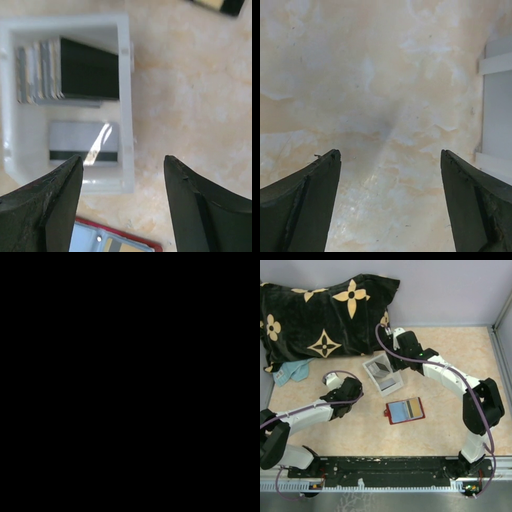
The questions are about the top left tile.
left or right to line up w/ the card holder at <107, 243>? Left
How far does the card holder at <107, 243> lie from the point of view of this shot? (in mm) Around 290 millimeters
